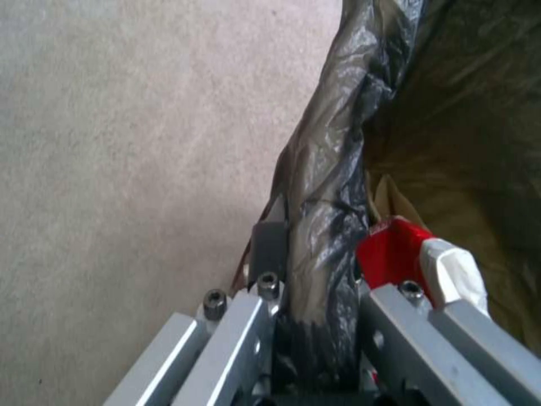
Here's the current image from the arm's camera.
In this image, the depth of point (380, 50) is roughly 123 millimeters.
The depth of point (310, 42) is 552 millimeters.
Measured point to point, point (310, 42) and point (380, 50) are 472 millimeters apart.
